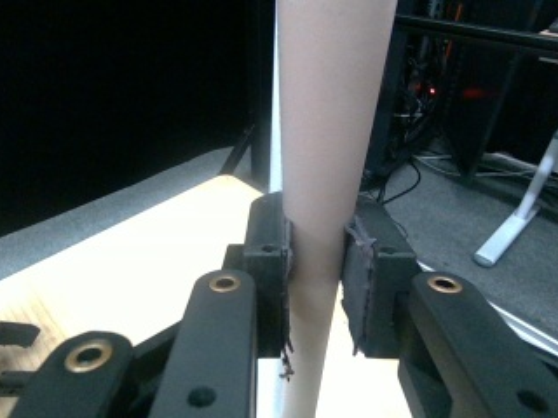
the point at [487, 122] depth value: 1.48 m
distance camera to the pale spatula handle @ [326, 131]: 0.07 m
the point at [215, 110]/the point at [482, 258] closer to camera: the point at [482, 258]
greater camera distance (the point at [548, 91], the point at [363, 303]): the point at [548, 91]
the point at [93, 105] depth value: 1.31 m
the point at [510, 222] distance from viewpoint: 1.47 m
